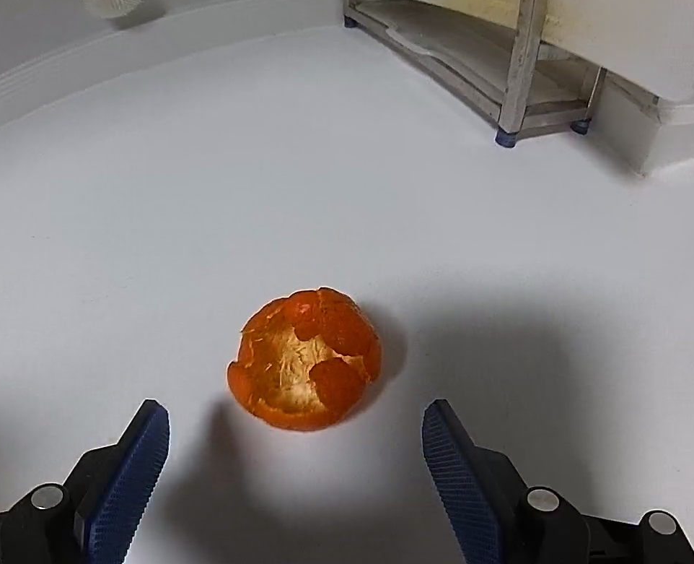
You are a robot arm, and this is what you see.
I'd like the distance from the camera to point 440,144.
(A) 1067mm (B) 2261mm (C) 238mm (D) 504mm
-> C
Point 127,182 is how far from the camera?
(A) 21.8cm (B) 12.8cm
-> A
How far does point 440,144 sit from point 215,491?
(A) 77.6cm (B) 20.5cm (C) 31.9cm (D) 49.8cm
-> B
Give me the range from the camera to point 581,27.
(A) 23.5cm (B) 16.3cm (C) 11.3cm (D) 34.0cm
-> B
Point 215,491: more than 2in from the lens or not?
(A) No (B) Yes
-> B
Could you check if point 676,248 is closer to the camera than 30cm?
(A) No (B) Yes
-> B
